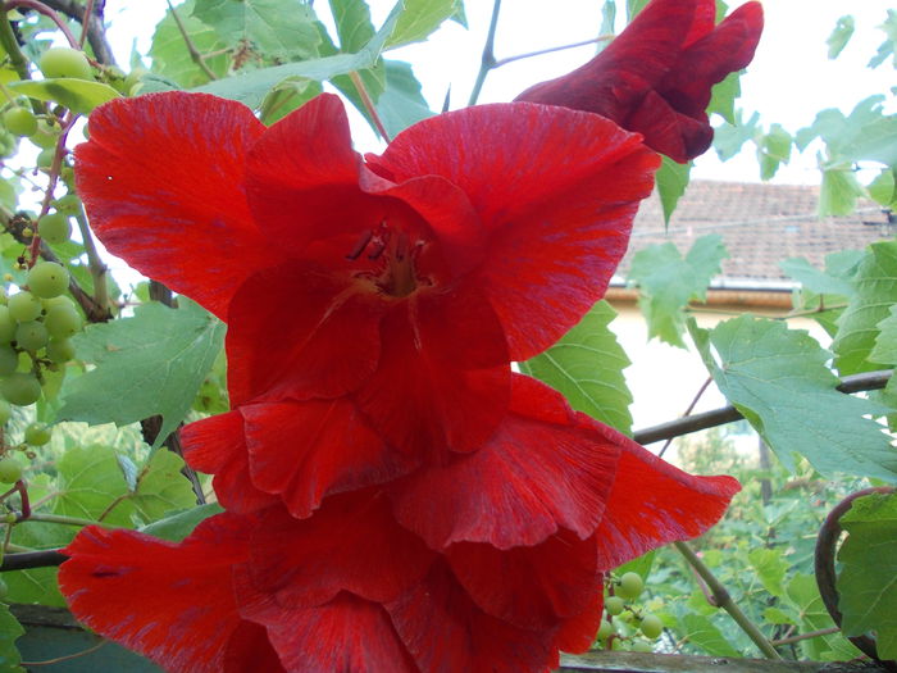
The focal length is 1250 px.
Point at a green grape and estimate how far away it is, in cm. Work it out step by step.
Location: (64, 63)
Opposite edges: (40, 58), (92, 71)
Size in the image = √((92 − 40)² + (71 − 58)²) = 54 px
Actual size ≈ 1.5 cm
Distance from the camera = focal length × actual size / size in the image = 1250 × 1.5 / 54 = 34.7 cm
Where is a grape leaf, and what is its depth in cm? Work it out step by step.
Location: (795, 398)
Opposite edges: (692, 323), (895, 480)
Size in the image = √((895 − 692)² + (480 − 323)²) = 257 px
Actual size ≈ 8.1 cm
Distance from the camera = focal length × actual size / size in the image = 1250 × 8.1 / 257 = 39.4 cm
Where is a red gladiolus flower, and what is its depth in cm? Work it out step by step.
Location: (363, 268)
Opposite edges: (96, 232), (609, 268)
Size in the image = √((609 − 96)² + (268 − 232)²) = 514 px
Actual size ≈ 10.7 cm
Distance from the camera = focal length × actual size / size in the image = 1250 × 10.7 / 514 = 26.0 cm
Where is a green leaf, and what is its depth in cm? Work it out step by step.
Location: (144, 365)
Opposite edges: (59, 415), (221, 322)
Size in the image = √((221 − 59)² + (415 − 322)²) = 187 px
Actual size ≈ 5.5 cm
Distance from the camera = focal length × actual size / size in the image = 1250 × 5.5 / 187 = 36.8 cm
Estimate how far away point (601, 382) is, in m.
0.359
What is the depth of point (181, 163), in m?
0.258
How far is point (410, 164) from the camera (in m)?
0.254
